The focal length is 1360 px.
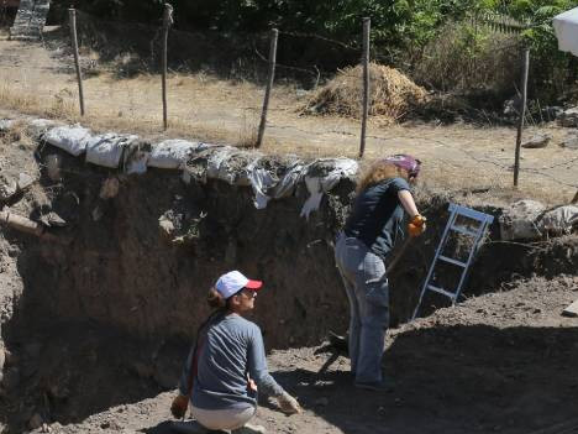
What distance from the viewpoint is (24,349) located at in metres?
13.7

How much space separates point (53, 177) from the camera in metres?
14.0

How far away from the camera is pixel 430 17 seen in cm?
1657

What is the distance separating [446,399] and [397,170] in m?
1.61

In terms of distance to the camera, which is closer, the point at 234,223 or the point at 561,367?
the point at 561,367

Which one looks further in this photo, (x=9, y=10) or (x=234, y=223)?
(x=9, y=10)

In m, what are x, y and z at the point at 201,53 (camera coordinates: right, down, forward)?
(-1.17, -2.19, 18.27)

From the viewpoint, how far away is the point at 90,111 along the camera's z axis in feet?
50.1

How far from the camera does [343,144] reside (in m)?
14.0

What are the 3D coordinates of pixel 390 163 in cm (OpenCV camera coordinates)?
(68, -36, 920)

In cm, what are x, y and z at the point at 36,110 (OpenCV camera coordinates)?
(-281, -118, 1499)

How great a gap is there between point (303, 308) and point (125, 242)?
7.21 ft

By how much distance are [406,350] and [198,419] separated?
6.80ft

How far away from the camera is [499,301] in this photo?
35.5ft

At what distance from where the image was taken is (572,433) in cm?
818

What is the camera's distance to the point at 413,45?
16.8 meters

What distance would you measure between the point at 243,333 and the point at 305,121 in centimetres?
696

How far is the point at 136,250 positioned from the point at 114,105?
2.73 m

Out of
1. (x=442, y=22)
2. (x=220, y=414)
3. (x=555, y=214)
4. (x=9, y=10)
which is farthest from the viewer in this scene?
(x=9, y=10)

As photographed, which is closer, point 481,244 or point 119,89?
point 481,244

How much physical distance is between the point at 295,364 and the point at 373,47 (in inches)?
308

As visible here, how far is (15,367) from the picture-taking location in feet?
44.5

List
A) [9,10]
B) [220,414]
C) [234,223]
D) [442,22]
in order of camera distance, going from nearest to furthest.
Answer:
[220,414], [234,223], [442,22], [9,10]
